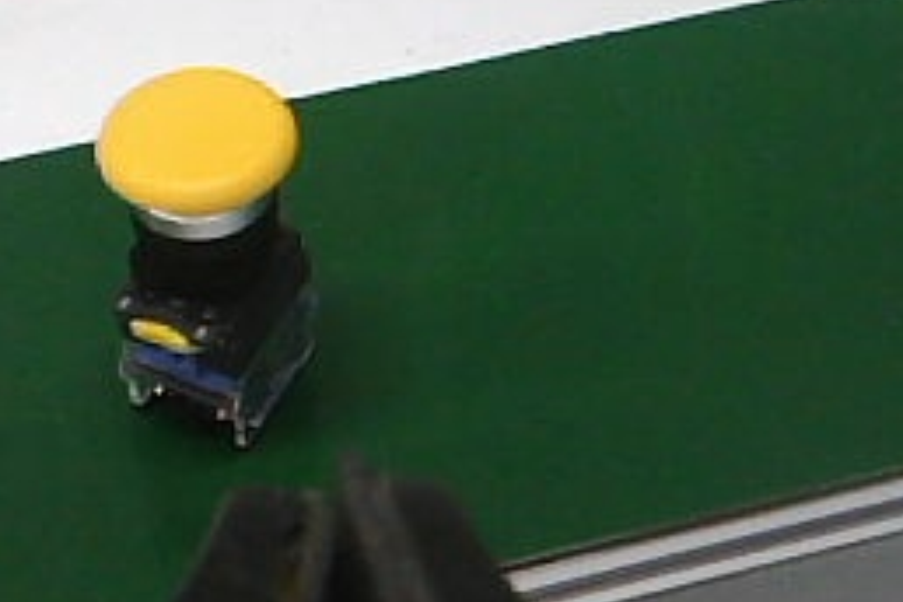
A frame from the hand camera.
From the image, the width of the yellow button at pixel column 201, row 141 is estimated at 37 millimetres.
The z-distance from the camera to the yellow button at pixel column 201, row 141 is 321 millimetres.
